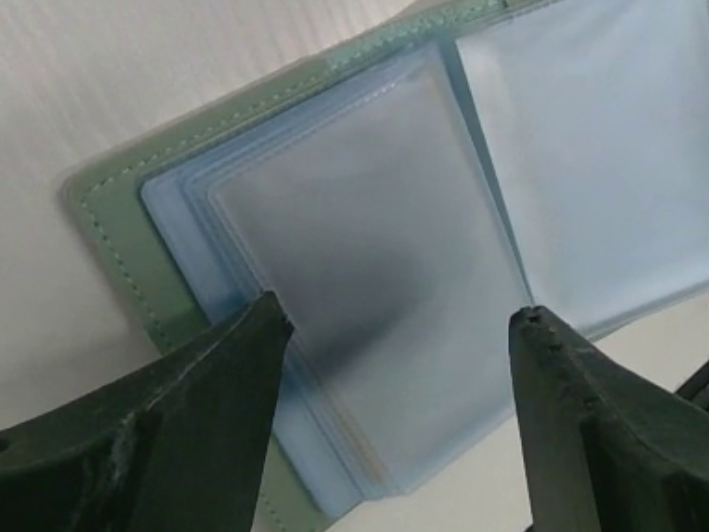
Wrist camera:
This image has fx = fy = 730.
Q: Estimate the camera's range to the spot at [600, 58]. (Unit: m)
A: approximately 0.164 meters
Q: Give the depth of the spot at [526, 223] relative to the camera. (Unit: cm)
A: approximately 17.9 centimeters
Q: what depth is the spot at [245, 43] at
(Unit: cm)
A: approximately 14.5 centimeters
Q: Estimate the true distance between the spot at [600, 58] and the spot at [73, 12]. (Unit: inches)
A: approximately 4.4 inches
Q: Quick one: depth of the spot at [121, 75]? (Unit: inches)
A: approximately 5.4 inches
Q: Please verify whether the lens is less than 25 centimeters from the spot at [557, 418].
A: yes
